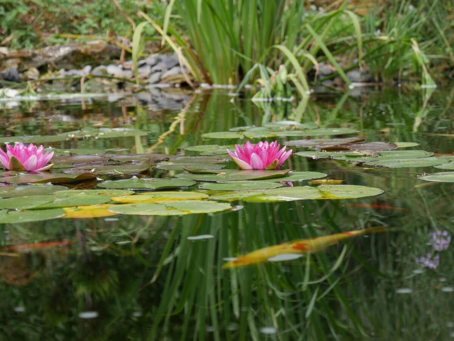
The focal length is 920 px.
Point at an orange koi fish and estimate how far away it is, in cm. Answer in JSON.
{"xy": [297, 248], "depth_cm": 130.5}
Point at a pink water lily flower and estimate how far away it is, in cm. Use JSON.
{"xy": [259, 155], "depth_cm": 180.6}
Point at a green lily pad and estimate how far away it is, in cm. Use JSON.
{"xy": [170, 207], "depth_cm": 150.5}
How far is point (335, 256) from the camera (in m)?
1.266
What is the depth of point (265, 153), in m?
1.798
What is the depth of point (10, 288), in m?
1.180
